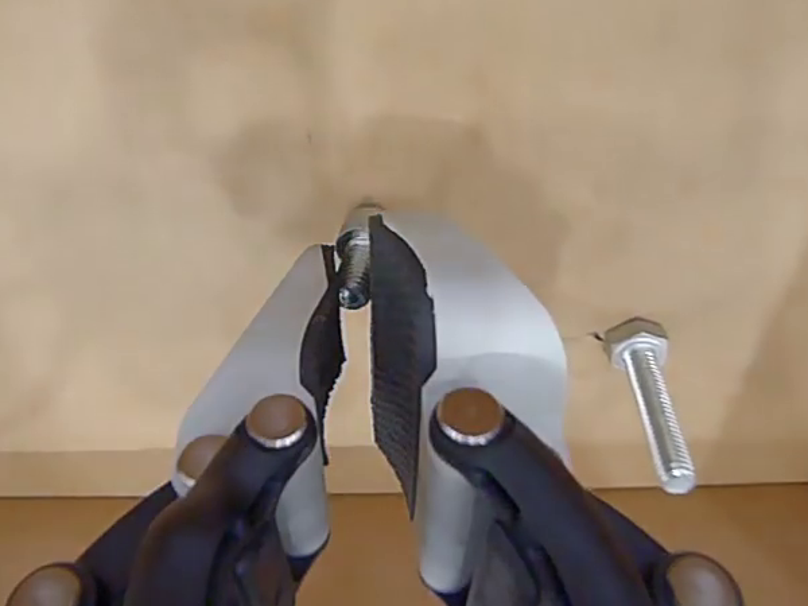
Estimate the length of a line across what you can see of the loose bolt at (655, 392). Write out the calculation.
True size ≈ 3.9 cm
Opposite edges: (624, 322), (697, 483)
Size in the image = √((697 − 624)² + (483 − 322)²) = 177 px
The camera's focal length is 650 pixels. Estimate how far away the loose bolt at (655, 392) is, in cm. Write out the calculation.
Distance from the camera = focal length × true size ÷ size in the image = 650 × 3.9 ÷ 177 = 14.3 cm
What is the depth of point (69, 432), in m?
0.177
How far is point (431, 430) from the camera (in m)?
0.086
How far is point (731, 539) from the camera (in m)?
0.187
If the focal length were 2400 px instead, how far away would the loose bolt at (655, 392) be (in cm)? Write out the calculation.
Distance from the camera = focal length × true size ÷ size in the image = 2400 × 3.9 ÷ 177 = 52.9 cm
